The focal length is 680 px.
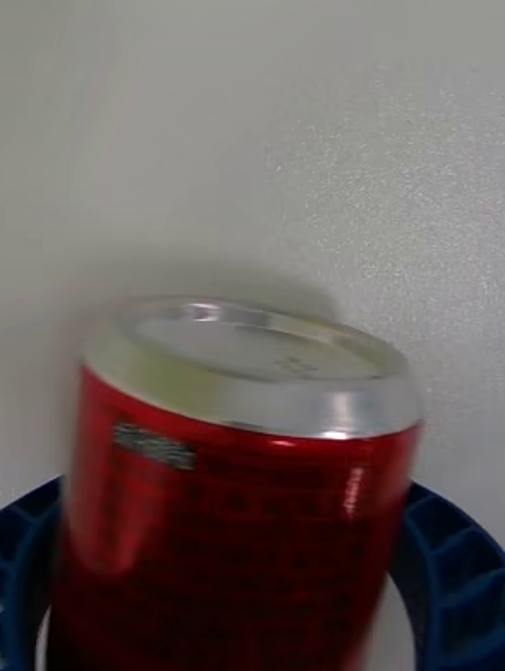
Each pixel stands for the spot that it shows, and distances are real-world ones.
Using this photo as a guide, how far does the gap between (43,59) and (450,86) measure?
73 mm

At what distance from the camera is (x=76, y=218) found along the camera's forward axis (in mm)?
122

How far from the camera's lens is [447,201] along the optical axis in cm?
12.3

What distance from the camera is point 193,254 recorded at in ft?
0.407

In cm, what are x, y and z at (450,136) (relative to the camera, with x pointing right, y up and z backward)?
(3.6, 3.6, -12.0)

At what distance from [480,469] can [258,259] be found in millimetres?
60

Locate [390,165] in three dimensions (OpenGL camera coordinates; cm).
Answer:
(2.5, 3.1, -12.1)

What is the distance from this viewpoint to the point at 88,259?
0.406 feet

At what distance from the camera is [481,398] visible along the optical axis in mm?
131

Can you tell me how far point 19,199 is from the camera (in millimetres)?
121

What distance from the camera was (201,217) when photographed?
123 mm

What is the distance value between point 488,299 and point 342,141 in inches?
1.58

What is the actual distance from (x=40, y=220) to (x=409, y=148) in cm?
6.9

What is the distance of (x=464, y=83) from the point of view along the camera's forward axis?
0.387ft
